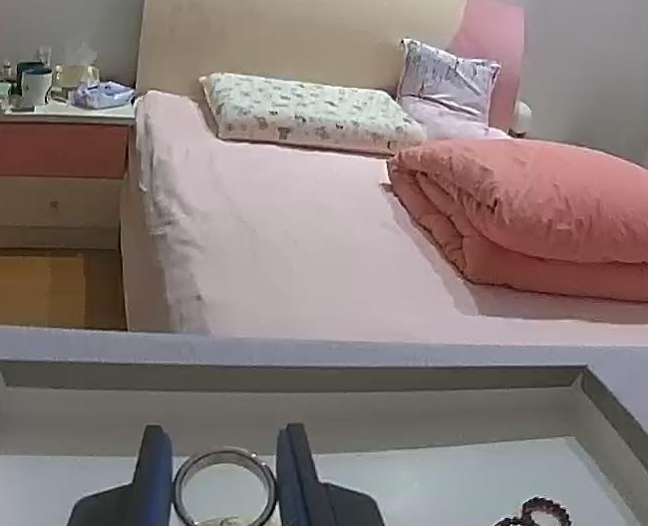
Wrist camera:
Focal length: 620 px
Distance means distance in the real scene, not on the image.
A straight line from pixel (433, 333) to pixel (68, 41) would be 156.2 centimeters long.
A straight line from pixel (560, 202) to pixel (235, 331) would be 72.1 centimeters long.
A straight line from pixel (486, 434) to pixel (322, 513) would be 24.7 centimeters long.
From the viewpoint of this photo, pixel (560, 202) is 119.2 centimeters away.
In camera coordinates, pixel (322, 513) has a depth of 8.9 centimeters.
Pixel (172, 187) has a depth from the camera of 132.1 centimeters.
